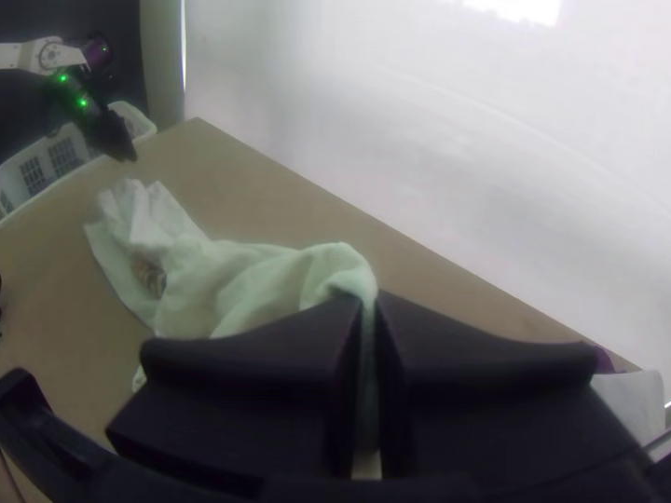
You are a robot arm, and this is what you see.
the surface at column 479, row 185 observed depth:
522 millimetres
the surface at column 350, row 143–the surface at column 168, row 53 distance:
978 millimetres
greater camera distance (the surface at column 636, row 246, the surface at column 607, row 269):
the surface at column 607, row 269
